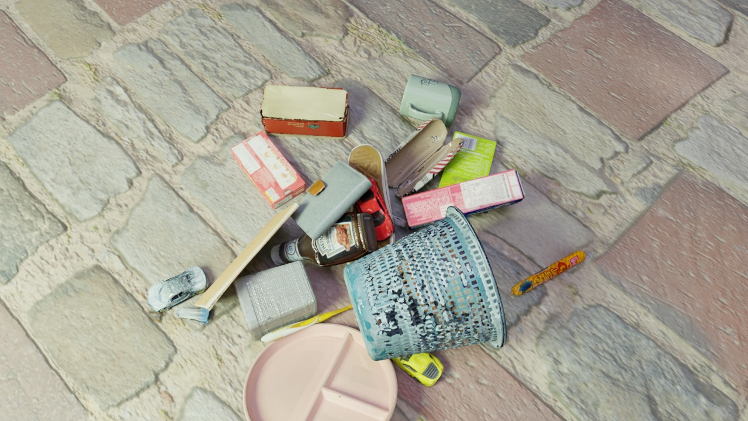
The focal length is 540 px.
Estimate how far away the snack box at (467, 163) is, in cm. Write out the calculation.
Edges: (458, 131), (443, 187)
Real size ≈ 11.0 cm
Apparent size = √((458 − 443)² + (187 − 131)²) = 58 px
Distance = focal length × real size ÷ apparent size = 540 × 11.0 ÷ 58 = 102.4 cm
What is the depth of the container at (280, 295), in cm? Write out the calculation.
Edges: (242, 310), (311, 285)
Real size ≈ 12.0 cm
Apparent size = √((311 − 242)² + (310 − 285)²) = 73 px
Distance = focal length × real size ÷ apparent size = 540 × 12.0 ÷ 73 = 88.8 cm
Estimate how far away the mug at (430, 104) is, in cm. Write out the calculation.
Edges: (402, 96), (456, 111)
Real size ≈ 10.9 cm
Apparent size = √((456 − 402)² + (111 − 96)²) = 56 px
Distance = focal length × real size ÷ apparent size = 540 × 10.9 ÷ 56 = 105.1 cm
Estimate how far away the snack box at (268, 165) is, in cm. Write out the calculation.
Edges: (246, 138), (291, 198)
Real size ≈ 14.2 cm
Apparent size = √((291 − 246)² + (198 − 138)²) = 75 px
Distance = focal length × real size ÷ apparent size = 540 × 14.2 ÷ 75 = 102.2 cm
